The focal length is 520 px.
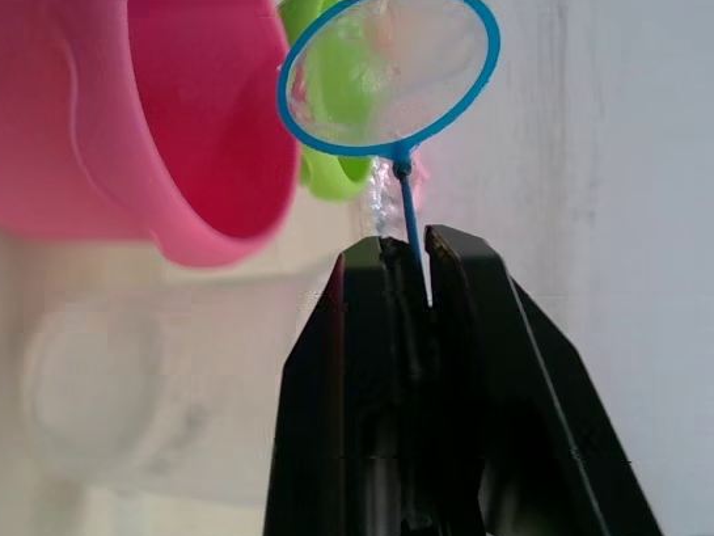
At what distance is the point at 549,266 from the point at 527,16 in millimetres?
318

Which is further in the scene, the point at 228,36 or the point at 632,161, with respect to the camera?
the point at 632,161

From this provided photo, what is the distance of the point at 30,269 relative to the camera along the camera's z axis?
0.18 meters

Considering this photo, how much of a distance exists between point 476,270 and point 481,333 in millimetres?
11

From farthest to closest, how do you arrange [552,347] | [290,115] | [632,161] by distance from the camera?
[632,161]
[290,115]
[552,347]

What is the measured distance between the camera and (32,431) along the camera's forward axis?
0.17 meters

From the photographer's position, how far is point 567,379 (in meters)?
0.06

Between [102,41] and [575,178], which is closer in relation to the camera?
[102,41]

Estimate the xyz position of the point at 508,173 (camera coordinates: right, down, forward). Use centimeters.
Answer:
(20.0, -12.4, 67.1)

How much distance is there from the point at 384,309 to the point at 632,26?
0.67 m

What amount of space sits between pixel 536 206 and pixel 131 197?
2.038ft

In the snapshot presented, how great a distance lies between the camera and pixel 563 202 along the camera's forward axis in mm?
664

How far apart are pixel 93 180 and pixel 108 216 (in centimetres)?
1.4

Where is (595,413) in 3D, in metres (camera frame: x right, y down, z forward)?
(0.029, 0.018, 0.062)

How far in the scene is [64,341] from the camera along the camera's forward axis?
0.18m

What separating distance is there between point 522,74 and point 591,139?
11.9cm

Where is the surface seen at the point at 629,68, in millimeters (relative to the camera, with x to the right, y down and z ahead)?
(323, -236, 597)

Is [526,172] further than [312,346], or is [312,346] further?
[526,172]

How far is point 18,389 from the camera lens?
0.559 feet

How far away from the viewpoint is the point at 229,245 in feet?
0.51

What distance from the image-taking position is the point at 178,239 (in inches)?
5.62

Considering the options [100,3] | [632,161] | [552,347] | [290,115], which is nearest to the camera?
[552,347]

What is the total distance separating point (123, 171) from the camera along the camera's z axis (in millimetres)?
127
